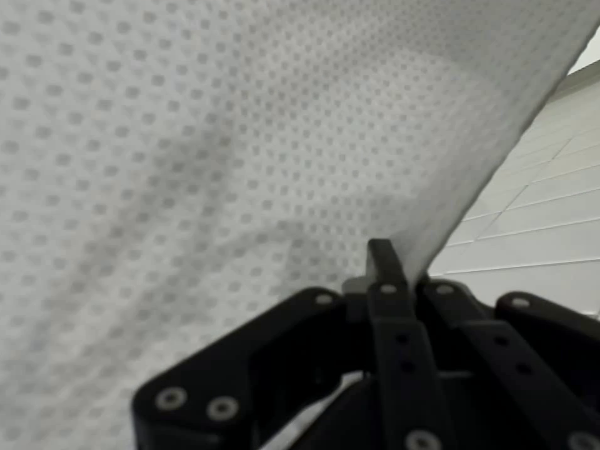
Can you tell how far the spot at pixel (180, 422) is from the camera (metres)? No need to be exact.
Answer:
roughly 0.08 metres
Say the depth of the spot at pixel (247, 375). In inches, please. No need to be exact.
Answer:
roughly 4 inches
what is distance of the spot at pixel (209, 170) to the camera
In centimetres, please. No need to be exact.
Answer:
roughly 17 centimetres
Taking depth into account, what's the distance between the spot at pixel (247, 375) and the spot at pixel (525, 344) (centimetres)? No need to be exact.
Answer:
roughly 6 centimetres
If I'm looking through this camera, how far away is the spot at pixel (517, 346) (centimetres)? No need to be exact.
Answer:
roughly 10 centimetres
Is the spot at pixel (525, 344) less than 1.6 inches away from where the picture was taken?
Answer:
no
